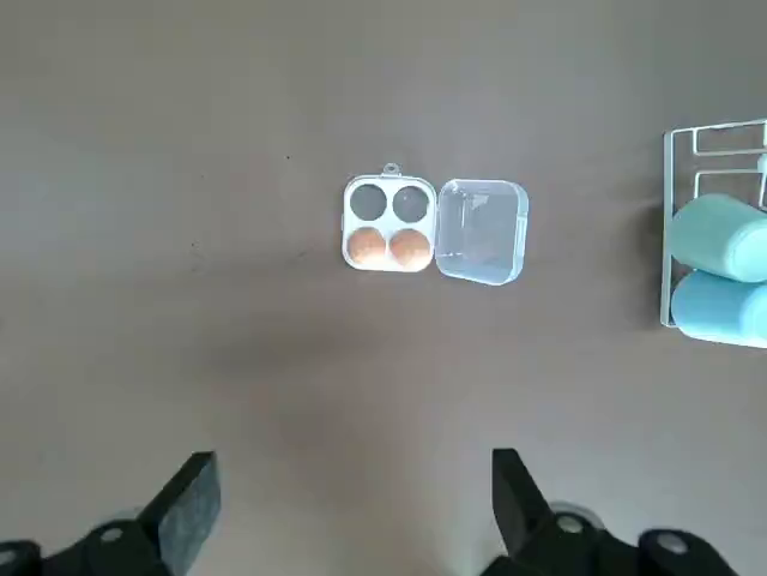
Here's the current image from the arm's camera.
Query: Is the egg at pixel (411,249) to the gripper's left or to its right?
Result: right
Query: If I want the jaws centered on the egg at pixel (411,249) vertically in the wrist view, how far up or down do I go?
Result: up: 5.8 cm
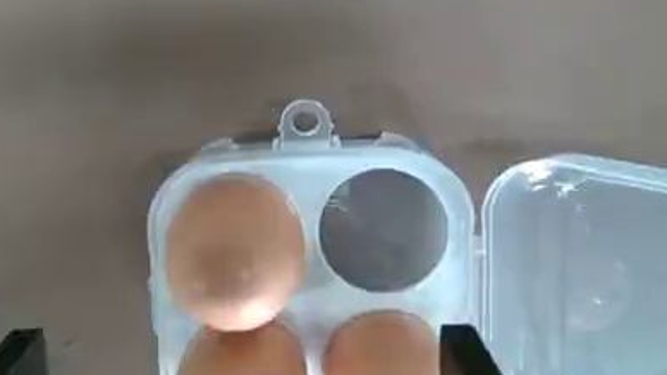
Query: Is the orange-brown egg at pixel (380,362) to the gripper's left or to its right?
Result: right
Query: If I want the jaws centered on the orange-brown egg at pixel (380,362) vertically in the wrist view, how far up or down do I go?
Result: down: 3.0 cm
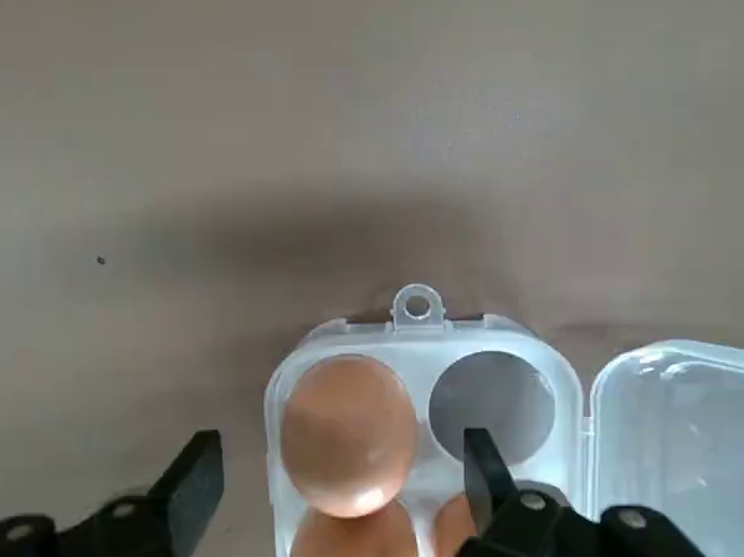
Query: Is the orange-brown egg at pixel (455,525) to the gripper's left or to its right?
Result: right
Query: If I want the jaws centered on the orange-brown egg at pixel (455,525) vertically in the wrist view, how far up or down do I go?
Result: down: 2.7 cm
